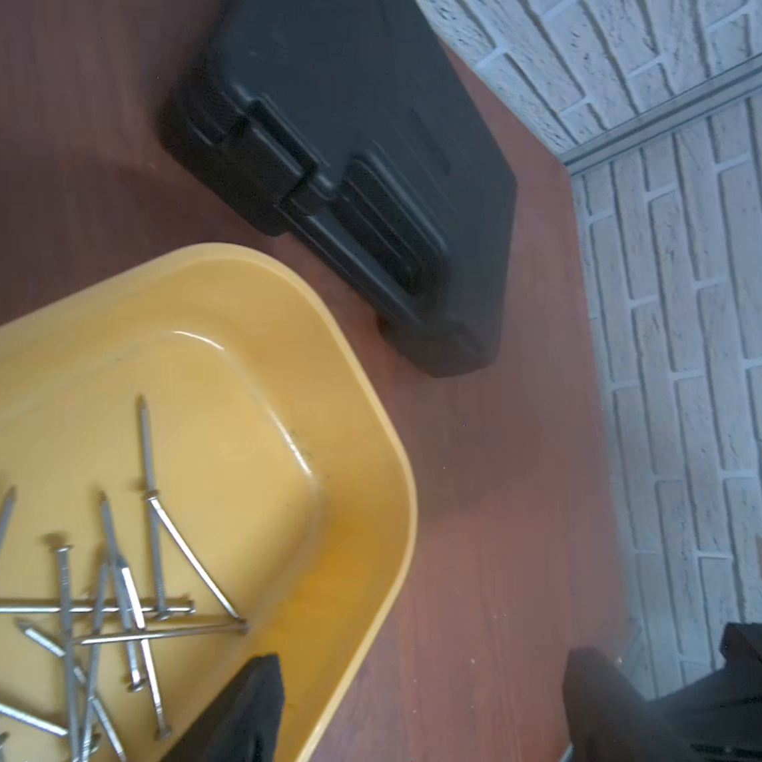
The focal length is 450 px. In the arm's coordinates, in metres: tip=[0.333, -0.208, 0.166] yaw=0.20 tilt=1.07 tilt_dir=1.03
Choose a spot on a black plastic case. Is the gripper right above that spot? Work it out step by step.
Black plastic case: at (320, 114)
Going straight down, the gripper lands at: (151, 599)
Gap right in the picture ≈ 0.022 m
Gap up in the picture ≈ 0.203 m
Picture right, in the arm's axes = (cos(yaw), sin(yaw)) = (cos(0.20), sin(0.20)) = (0.980, 0.199)
Picture up, in the arm's axes = (-sin(yaw), cos(yaw)) = (-0.199, 0.980)
Move = gap right × picture right + gap up × picture up = 0.022 × (0.980, 0.199) + 0.203 × (-0.199, 0.980) = (-0.019, 0.203) m
New position = tip + move = (0.333, -0.208) + (-0.019, 0.203) = (0.314, -0.005) m
Distance to move = √((-0.019)² + 0.203²) = 0.204 m
Lined up (within 0.02 m)? 0.204 ≥ 0.02, so no
